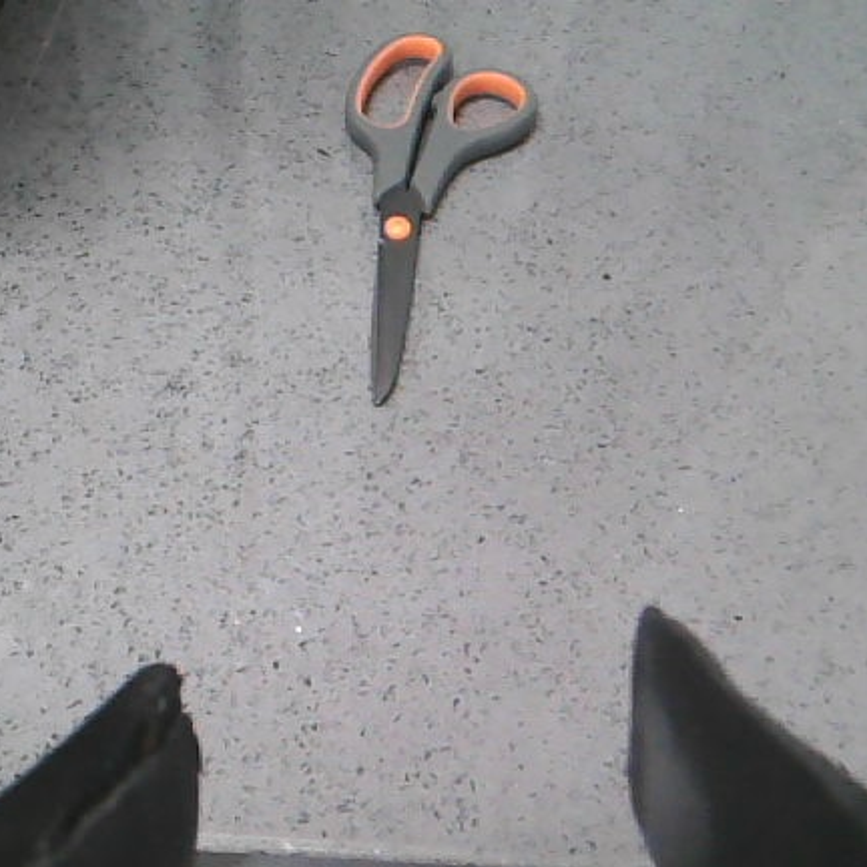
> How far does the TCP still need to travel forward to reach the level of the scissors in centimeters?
The scissors: 32.0 centimetres.
